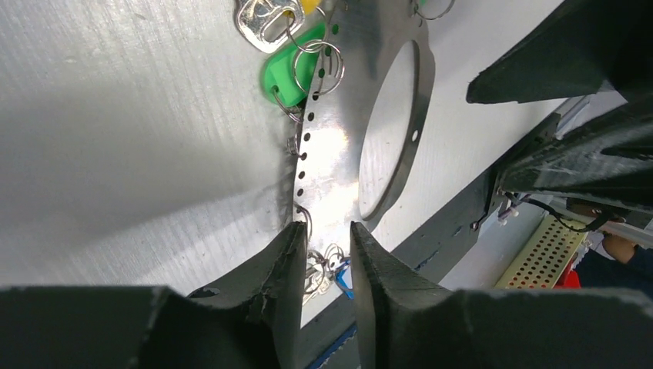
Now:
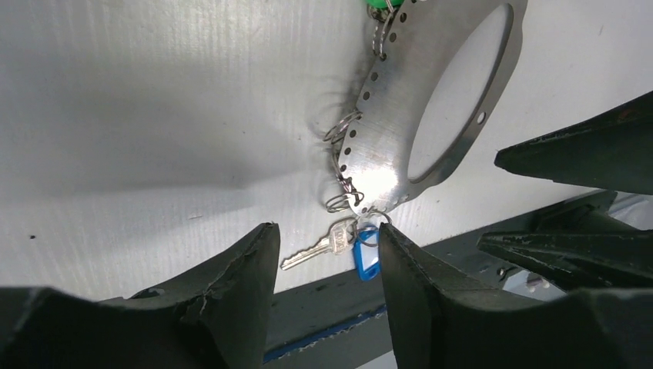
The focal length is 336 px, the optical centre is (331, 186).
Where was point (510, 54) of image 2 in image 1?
[429, 71]
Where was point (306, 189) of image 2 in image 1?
hidden
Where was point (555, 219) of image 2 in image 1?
[506, 167]
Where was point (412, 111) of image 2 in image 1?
[354, 161]
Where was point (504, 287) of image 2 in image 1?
[476, 237]
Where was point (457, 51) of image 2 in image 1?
[380, 94]
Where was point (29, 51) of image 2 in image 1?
out of view
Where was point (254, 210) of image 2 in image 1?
hidden
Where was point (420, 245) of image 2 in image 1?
[394, 247]
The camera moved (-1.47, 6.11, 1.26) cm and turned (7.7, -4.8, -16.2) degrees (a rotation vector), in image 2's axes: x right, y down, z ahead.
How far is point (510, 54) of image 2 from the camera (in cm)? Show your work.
In image 1: (429, 71)
Lens distortion: small
Corrected for the turn = (429, 71) rotated by (-7.7, 4.8, 16.2) degrees = (479, 152)
Disparity in y = 152 - 54 = 98 px
Pixels from centre = 152 - 186 = -34 px
Depth = (focal length * move down - pixels from centre * move ahead) / disparity = (336 * 6.11 - (-34) * 1.26) / 98 = (2052.96 - (-42.84)) / 98 = 2095.8 / 98 = 21.4 cm
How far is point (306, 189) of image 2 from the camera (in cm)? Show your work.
In image 1: hidden, so can't triangulate
Estimated depth: about 17.7 cm
